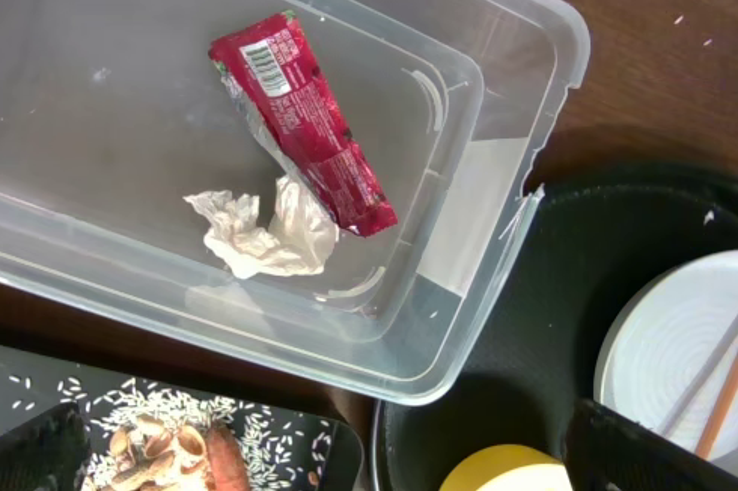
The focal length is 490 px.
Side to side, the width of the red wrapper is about two inches.
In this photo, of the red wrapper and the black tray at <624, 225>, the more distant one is the black tray.
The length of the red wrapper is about five inches.
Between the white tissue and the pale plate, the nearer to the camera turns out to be the white tissue.
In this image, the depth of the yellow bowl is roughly twelve inches.
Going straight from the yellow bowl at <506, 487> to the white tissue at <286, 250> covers eight inches.
